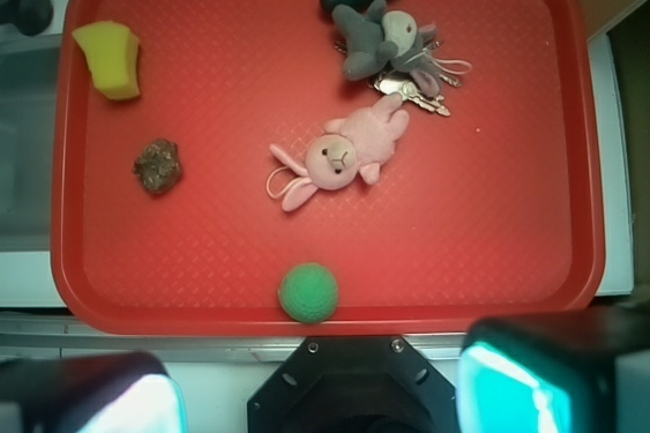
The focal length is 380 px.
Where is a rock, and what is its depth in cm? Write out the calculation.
Location: (158, 164)
Opposite edges: (141, 185), (177, 149)
Size in the image = sqrt((177 - 141)^2 + (185 - 149)^2) = 51 px
Physical size ≈ 3.8 cm
Distance = focal length * physical size / size in the image = 380 * 3.8 / 51 = 28.3 cm
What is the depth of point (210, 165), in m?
0.291
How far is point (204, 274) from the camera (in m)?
0.285
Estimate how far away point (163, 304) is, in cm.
28.3
